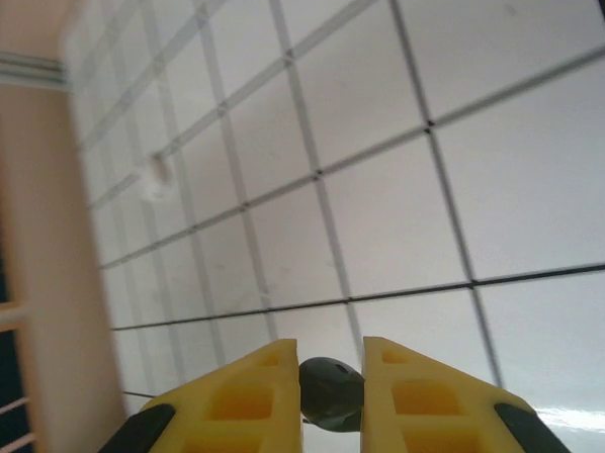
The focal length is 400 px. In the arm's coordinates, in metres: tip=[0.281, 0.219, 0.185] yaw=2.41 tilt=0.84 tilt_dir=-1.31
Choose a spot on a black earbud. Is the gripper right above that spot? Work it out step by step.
Black earbud: pixel (329, 393)
Spot straight below the gripper: (332, 361)
Gap right in the picture ≈ 0.002 m
Gap up in the picture ≈ -0.006 m
Picture right, in the arm's axes = (cos(yaw), sin(yaw)) = (cos(2.41), sin(2.41)) = (-0.744, 0.668)
Picture up, in the arm's axes = (-sin(yaw), cos(yaw)) = (-0.668, -0.744)
Move = gap right * picture right + gap up * picture up = 0.002 * (-0.744, 0.668) + (-0.006) * (-0.668, -0.744) = (0.003, 0.006) m
Target = tip + move = (0.281, 0.219) + (0.003, 0.006) = (0.284, 0.225) m
Distance to move = sqrt(0.003^2 + 0.006^2) = 0.007 m
Lined up (within 0.02 m)? 0.007 < 0.02, so yes
